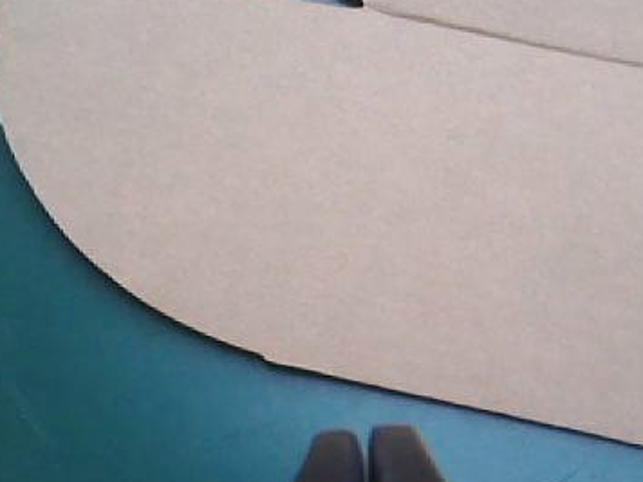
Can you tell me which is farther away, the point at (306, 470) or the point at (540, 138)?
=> point at (540, 138)
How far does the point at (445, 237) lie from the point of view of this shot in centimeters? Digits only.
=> 21.8
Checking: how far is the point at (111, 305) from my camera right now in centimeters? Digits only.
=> 21.1
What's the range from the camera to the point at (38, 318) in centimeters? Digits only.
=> 20.9
